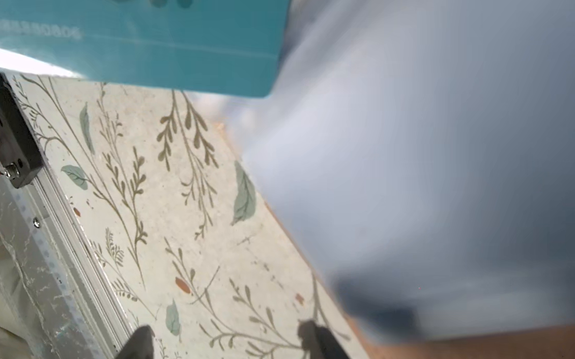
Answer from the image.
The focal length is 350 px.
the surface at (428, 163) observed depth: 7.5 centimeters
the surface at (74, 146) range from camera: 18.4 centimeters
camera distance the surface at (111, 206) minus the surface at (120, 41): 11.4 centimeters
